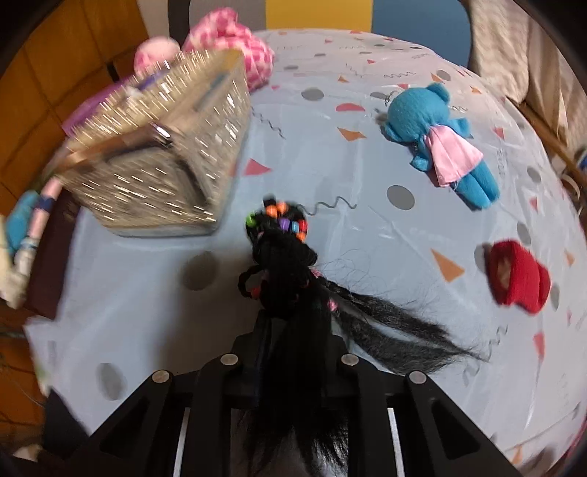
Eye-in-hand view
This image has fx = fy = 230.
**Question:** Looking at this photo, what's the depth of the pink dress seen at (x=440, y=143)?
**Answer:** I'd estimate 16.8 centimeters.

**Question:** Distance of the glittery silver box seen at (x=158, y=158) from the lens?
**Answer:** Depth: 10.5 centimeters.

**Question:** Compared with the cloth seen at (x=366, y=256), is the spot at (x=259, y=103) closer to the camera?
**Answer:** no

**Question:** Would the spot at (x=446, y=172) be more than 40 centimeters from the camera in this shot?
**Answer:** no

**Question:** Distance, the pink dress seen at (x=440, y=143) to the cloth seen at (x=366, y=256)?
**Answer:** Close to 15.0 centimeters.

